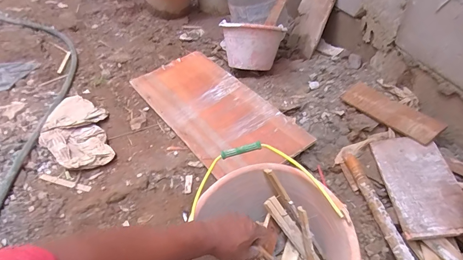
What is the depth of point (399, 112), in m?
1.014
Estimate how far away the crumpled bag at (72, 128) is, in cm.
105.3
